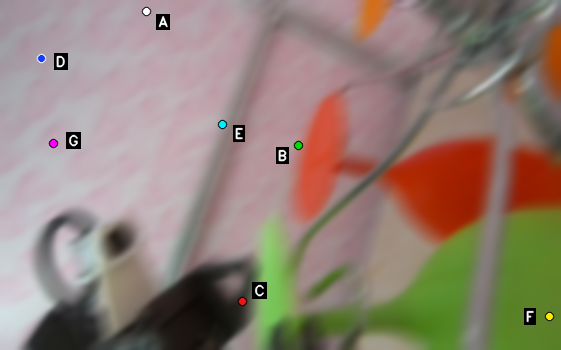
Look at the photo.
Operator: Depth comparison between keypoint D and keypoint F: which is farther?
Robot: Keypoint D is further.
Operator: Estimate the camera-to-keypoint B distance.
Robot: Roughly 76.6 cm.
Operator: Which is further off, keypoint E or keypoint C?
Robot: That would be keypoint E.
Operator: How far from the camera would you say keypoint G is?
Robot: Roughly 65.4 cm from the viewpoint.
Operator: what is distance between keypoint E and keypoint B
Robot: It comes to 18.6 cm.
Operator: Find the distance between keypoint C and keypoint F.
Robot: Just about 20.5 cm.
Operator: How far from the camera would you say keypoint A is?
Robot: That's 68.9 cm.
